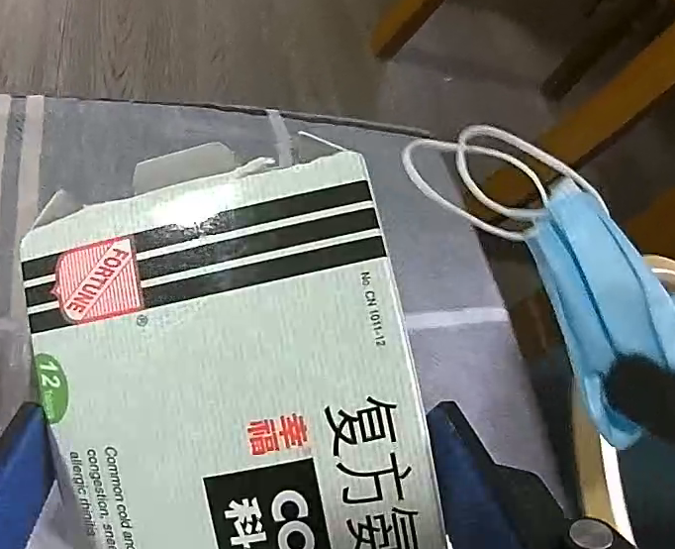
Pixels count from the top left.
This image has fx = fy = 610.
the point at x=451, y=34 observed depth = 93.4 centimeters
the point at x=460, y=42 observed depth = 93.6 centimeters
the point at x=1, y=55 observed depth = 51.0 centimeters
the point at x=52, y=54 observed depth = 53.9 centimeters
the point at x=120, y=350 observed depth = 10.6 centimeters
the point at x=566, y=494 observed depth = 26.6 centimeters
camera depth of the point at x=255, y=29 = 70.1 centimeters
